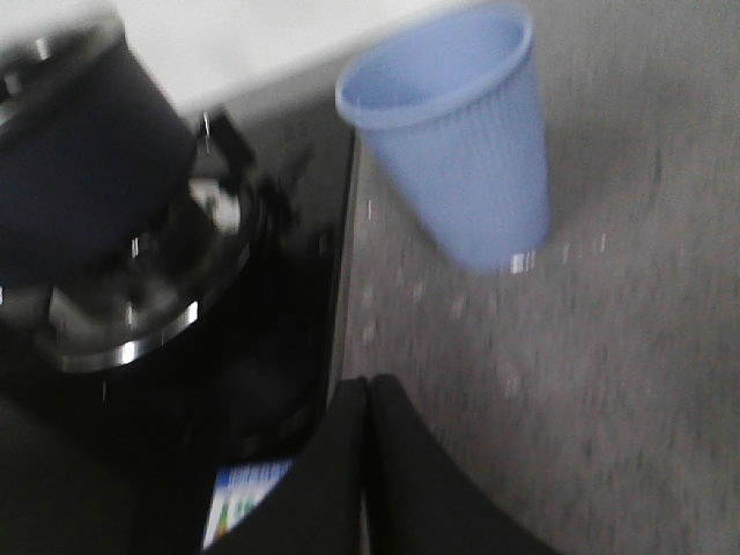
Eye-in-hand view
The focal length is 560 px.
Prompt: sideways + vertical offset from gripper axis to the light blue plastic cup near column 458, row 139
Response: Right: 3.2 cm / up: 4.1 cm.

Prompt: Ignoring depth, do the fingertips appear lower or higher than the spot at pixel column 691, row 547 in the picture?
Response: Higher.

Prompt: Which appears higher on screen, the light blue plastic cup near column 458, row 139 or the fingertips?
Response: The light blue plastic cup near column 458, row 139.

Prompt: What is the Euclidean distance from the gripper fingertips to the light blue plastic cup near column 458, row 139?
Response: 12.3 cm.

